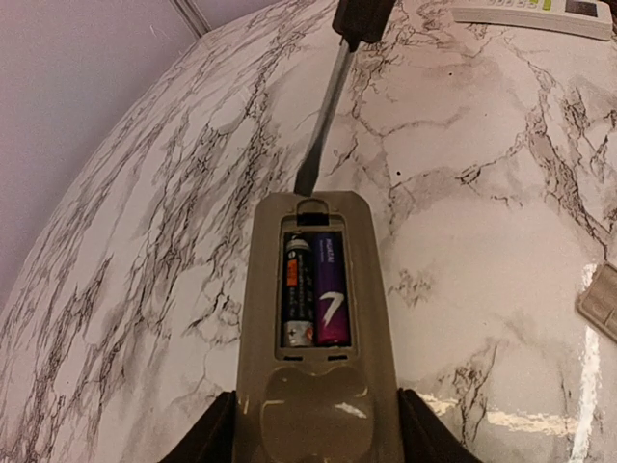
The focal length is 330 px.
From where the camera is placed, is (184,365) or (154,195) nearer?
(184,365)

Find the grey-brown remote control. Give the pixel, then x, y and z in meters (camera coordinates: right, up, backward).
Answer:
(313, 406), at (0.000, -0.044, -0.078)

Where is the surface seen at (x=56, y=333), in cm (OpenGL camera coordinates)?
(-23.0, -8.4, -22.0)

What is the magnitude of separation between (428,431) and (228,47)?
53.2 centimetres

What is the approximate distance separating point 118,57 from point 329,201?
0.648 m

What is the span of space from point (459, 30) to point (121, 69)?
2.013ft

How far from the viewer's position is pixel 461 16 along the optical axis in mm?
214

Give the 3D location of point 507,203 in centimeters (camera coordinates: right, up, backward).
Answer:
(8.2, 1.5, -12.2)

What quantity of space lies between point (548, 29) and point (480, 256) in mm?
211

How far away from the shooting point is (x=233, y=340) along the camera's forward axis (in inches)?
5.62

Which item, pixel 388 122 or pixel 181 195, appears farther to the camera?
pixel 181 195

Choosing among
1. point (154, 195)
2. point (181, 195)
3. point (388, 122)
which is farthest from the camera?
point (154, 195)

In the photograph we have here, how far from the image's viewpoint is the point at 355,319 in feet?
0.320

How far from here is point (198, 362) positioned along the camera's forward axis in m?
0.144

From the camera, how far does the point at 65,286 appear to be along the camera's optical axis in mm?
255

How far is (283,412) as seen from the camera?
78 millimetres

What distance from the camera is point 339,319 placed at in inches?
3.85

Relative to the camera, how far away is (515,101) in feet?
0.487
